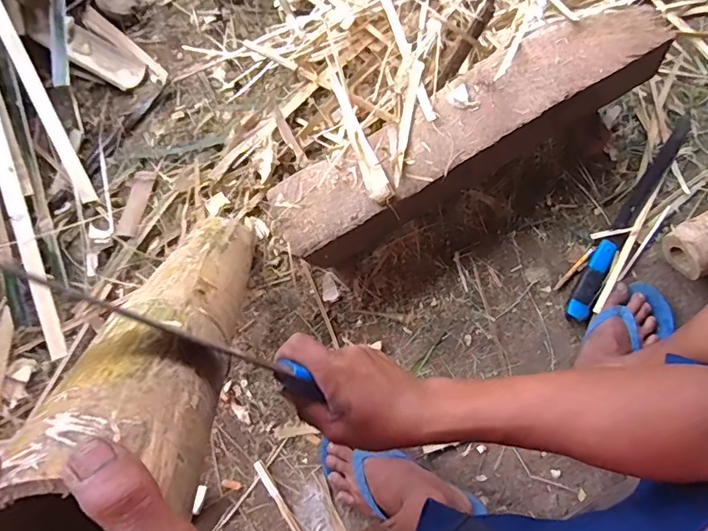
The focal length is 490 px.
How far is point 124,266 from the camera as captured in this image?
2.804 ft

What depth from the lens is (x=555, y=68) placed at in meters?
0.625

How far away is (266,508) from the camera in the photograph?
74.7 centimetres

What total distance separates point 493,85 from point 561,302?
342 mm

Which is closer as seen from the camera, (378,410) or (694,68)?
(378,410)

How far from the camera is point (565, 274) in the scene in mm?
742

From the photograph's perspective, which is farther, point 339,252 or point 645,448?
point 339,252

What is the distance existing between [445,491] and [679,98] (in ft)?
2.411

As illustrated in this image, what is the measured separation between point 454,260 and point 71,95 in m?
0.734

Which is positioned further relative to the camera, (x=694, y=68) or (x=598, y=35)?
(x=694, y=68)

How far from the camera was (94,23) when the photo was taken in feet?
3.140

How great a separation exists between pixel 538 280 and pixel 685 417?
0.455 m

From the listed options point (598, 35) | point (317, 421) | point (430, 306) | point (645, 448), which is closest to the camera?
point (645, 448)

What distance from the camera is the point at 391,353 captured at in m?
0.770

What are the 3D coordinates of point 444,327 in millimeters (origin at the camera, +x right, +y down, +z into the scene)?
(144, 97, 761)

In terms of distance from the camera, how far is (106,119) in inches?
36.30

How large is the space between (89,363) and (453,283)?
0.546m

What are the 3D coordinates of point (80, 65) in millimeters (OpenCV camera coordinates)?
(-464, -346, 936)

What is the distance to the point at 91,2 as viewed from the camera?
38.12 inches

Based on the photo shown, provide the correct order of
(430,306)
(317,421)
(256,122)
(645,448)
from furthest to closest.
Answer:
(256,122), (430,306), (317,421), (645,448)

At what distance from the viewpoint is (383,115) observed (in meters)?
0.809

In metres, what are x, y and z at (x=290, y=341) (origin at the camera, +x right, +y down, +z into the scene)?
(-0.047, 0.059, 0.396)

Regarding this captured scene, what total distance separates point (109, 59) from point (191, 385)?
0.818 metres
